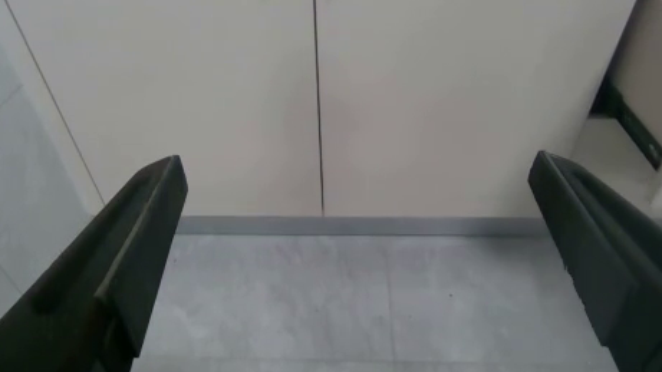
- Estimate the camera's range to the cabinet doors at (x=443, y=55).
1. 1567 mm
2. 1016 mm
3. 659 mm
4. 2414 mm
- 3.
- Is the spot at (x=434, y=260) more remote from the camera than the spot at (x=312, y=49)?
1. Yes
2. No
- 1.
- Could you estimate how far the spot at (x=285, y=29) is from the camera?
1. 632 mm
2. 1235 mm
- 1.
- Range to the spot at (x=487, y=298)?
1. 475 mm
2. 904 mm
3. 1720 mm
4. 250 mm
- 2.
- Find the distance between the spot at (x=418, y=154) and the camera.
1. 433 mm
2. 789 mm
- 2.
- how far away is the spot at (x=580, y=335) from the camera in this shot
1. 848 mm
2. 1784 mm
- 1.
